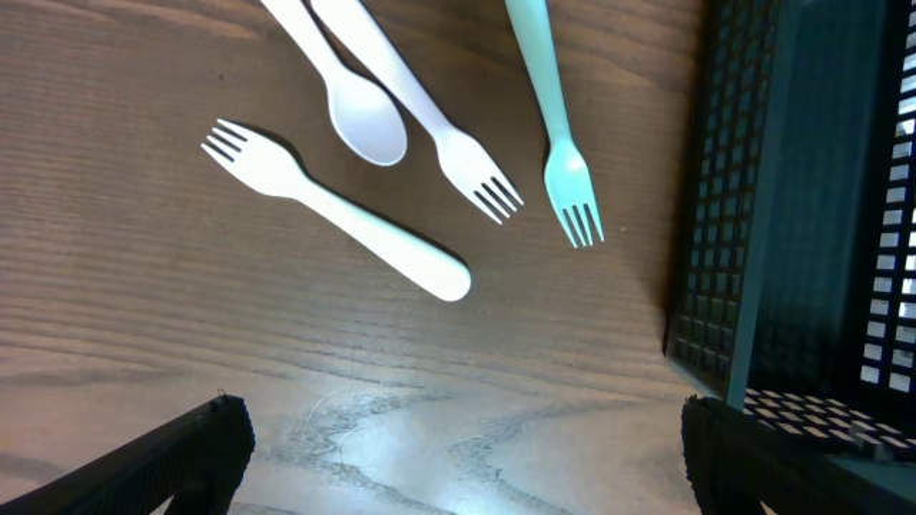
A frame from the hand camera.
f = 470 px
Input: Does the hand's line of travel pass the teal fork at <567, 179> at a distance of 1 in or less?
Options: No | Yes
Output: No
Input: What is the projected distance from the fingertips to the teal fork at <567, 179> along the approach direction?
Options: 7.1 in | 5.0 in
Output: 7.1 in
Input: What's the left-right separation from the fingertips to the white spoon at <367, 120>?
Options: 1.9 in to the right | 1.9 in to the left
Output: 1.9 in to the left
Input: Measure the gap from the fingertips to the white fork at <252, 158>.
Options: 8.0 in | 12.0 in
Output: 8.0 in
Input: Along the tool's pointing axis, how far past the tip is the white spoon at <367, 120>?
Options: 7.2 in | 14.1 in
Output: 7.2 in
